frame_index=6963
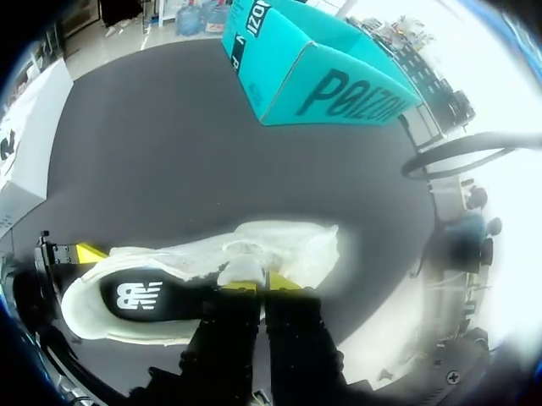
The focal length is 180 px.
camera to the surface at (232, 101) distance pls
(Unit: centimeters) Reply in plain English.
The depth is 25.3 centimeters.
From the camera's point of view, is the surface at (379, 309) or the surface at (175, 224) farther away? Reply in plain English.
Probably the surface at (379, 309).
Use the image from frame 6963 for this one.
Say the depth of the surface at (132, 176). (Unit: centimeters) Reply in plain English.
Around 18.4 centimeters.
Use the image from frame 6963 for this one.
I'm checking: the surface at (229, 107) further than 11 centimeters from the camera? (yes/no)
yes
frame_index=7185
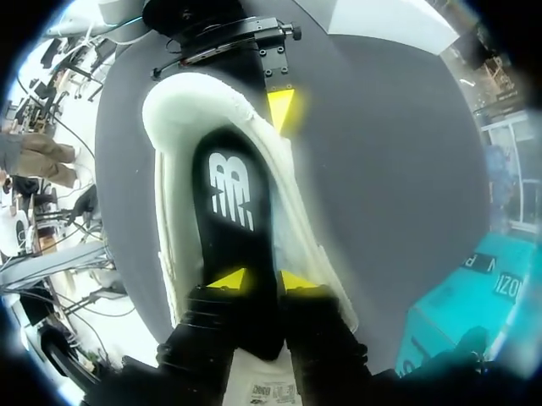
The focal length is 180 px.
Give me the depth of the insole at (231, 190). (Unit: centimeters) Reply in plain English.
The insole at (231, 190) sits about 12.2 centimeters away.
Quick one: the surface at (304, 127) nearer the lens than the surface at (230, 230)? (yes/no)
no
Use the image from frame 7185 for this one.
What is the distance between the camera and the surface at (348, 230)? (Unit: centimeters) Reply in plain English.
Somewhere near 16.1 centimeters.
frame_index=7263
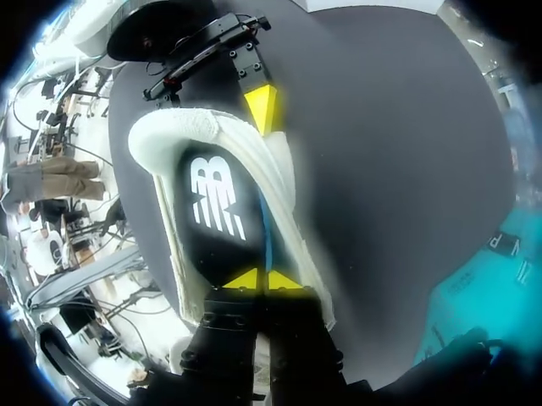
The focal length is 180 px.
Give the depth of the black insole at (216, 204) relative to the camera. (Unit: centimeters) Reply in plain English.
11.8 centimeters.
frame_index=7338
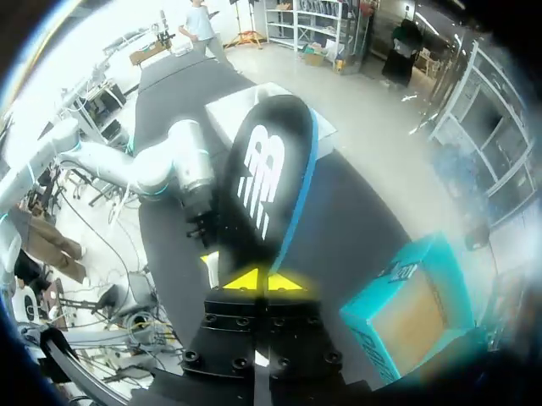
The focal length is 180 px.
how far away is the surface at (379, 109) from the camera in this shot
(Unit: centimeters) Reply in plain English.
It's roughly 182.4 centimeters from the lens.
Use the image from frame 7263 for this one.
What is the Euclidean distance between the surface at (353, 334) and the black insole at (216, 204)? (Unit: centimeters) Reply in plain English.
I'd say 24.2 centimeters.
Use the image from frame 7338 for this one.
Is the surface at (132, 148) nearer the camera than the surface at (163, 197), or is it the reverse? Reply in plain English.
I'd say the surface at (163, 197).
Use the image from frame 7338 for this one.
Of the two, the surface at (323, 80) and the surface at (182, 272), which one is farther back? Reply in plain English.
The farther one is the surface at (323, 80).
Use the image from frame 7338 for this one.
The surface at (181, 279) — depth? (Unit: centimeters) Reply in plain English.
Around 41.5 centimeters.
